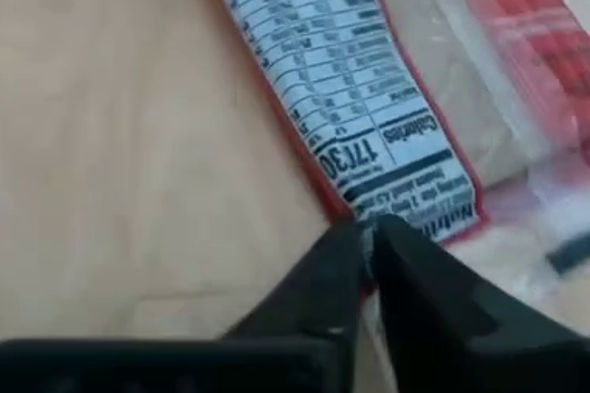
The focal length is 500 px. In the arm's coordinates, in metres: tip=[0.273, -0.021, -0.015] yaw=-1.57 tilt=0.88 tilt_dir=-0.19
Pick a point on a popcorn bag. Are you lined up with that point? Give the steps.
Popcorn bag: at (468, 126)
Spot straight below the gripper: (361, 235)
Error right in the image ≈ 0.024 m
Error up in the image ≈ 0.026 m
Image right, in the arm's axes = (cos(yaw), sin(yaw)) = (cos(-1.57), sin(-1.57)) = (0.001, -1.000)
Image up, in the arm's axes = (-sin(yaw), cos(yaw)) = (1.000, 0.001)
Move = error right × image right + error up × image up = 0.024 × (0.001, -1.000) + 0.026 × (1.000, 0.001) = (0.026, -0.024) m
New position = tip + move = (0.273, -0.021) + (0.026, -0.024) = (0.299, -0.045) m
Distance to move = √(0.026² + (-0.024)²) = 0.035 m
Lined up (within 0.02 m)? 0.035 ≥ 0.02, so no
